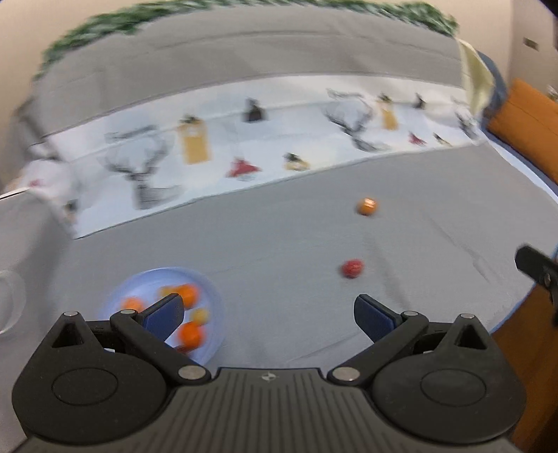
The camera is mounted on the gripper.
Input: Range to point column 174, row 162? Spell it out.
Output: Sixty-two centimetres.
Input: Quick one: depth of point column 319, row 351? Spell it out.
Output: Thirty-two centimetres.
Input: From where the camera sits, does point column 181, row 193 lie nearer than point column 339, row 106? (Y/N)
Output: Y.
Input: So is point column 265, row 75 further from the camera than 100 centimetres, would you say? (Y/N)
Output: N.
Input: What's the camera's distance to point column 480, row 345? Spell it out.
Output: Six centimetres.
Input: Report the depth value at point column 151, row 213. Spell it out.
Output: Fifty-five centimetres.
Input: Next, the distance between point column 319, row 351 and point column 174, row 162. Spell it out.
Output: Fifty-five centimetres.
